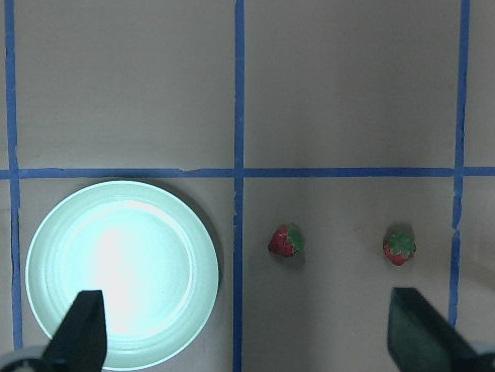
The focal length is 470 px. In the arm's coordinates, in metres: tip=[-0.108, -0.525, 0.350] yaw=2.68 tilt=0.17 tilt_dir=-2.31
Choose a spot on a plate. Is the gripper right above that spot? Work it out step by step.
Plate: pixel (124, 239)
Spot straight below the gripper: (215, 212)
Gap right in the image ≈ -0.097 m
Gap up in the image ≈ -0.026 m
Image right, in the arm's axes = (cos(yaw), sin(yaw)) = (cos(2.68), sin(2.68)) = (-0.895, 0.445)
Image up, in the arm's axes = (-sin(yaw), cos(yaw)) = (-0.445, -0.895)
Move = gap right × image right + gap up × image up = -0.097 × (-0.895, 0.445) + (-0.026) × (-0.445, -0.895) = (0.098, -0.020) m
New position = tip + move = (-0.108, -0.525) + (0.098, -0.020) = (-0.010, -0.545) m
Length of the move = √(0.098² + (-0.020)²) = 0.100 m
Lined up (within 0.02 m)? 0.100 ≥ 0.02, so no
